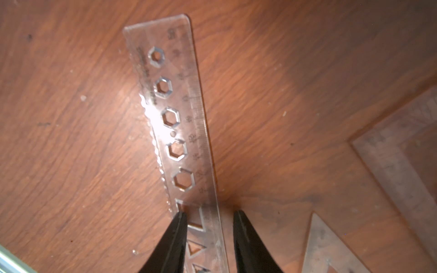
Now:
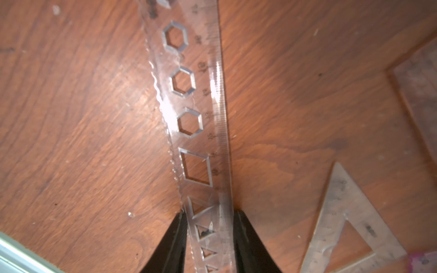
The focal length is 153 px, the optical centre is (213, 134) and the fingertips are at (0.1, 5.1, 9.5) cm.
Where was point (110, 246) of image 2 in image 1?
out of view
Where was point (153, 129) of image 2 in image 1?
[154, 183]
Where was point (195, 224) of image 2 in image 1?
[191, 263]
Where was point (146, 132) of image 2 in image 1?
[148, 185]
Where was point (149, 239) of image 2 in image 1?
out of view
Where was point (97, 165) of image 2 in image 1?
[108, 210]
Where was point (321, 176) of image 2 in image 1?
[301, 224]
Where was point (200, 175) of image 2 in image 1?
[194, 221]
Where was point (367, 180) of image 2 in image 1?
[345, 230]
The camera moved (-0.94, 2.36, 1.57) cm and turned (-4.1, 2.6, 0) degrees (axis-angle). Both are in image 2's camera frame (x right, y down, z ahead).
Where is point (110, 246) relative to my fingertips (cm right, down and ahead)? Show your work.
Match in image 1: out of view, so can't triangulate
Estimated depth ≈ 10.7 cm
Right of the camera ≈ -7.2 cm
Down from the camera ≈ 7.3 cm
From the fingertips = (right, down, depth) − fingertips = (-7.2, 7.3, 10.7) − (0.1, 5.1, 9.5) = (-7.3, 2.2, 1.2) cm
Would closing now pinch that exact spot? no
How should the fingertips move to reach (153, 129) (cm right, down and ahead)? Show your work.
Match in image 1: (154, 183)
Lens distortion: small, but non-square pixels can throw off triangulation
Estimated depth ≈ 7.8 cm
Right of the camera = (x − centre x) × depth / focal length = (153 − 213) × 7.8 / 153 = -3.1 cm
Down from the camera = (y − centre y) × depth / focal length = (129 − 134) × 7.8 / 153 = -0.3 cm
From the fingertips = (right, down, depth) − fingertips = (-3.1, -0.3, 7.8) − (0.1, 5.1, 9.5) = (-3.2, -5.4, -1.7) cm
Would closing now pinch that exact spot? no
